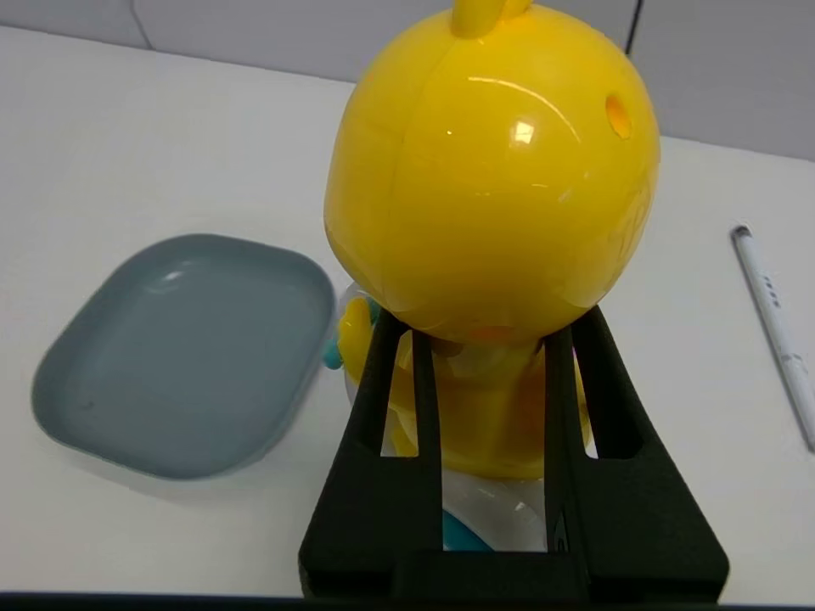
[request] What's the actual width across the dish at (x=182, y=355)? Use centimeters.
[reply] I'd estimate 13.1 cm.
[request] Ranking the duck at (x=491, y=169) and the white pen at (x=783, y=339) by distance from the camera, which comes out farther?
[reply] Probably the white pen.
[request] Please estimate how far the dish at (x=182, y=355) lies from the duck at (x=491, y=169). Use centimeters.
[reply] Roughly 26.6 cm.
